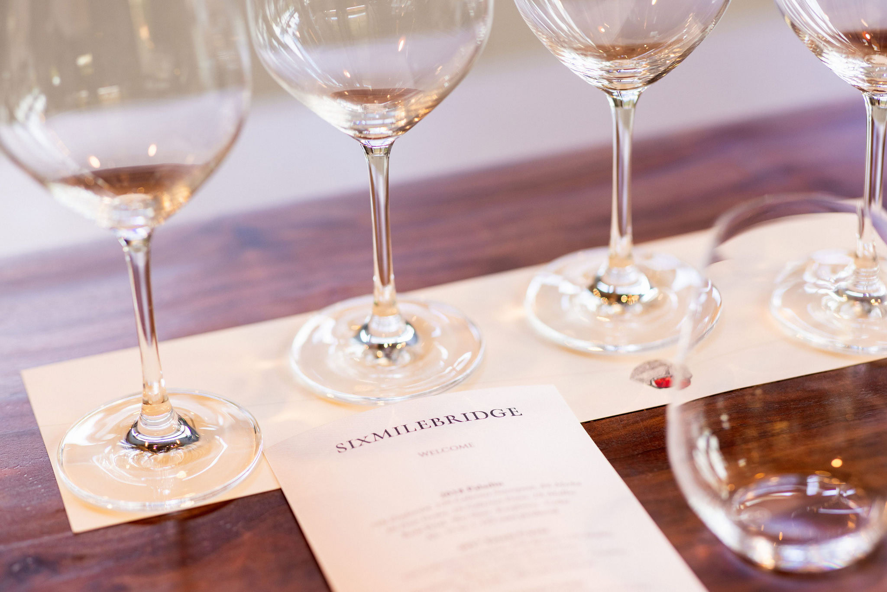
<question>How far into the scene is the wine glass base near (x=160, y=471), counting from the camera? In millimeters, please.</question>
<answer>518mm</answer>
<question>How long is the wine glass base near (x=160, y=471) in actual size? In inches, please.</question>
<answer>2.9in</answer>
